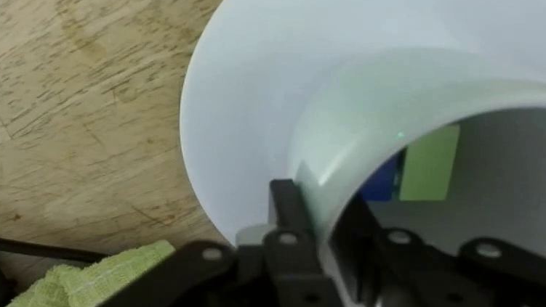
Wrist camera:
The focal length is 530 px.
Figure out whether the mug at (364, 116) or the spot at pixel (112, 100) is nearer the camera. I'd say the mug at (364, 116).
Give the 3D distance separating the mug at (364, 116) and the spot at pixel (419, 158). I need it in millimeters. Approximately 54 millimetres.
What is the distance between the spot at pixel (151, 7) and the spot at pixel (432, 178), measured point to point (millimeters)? I'd say 132 millimetres.
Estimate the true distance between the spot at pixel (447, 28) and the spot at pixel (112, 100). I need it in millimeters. Close to 145 millimetres.
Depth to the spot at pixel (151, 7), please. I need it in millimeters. Estimated at 220 millimetres.
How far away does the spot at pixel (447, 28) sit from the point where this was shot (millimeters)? I'd say 224 millimetres.
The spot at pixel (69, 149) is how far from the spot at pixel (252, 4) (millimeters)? It comes to 109 millimetres.
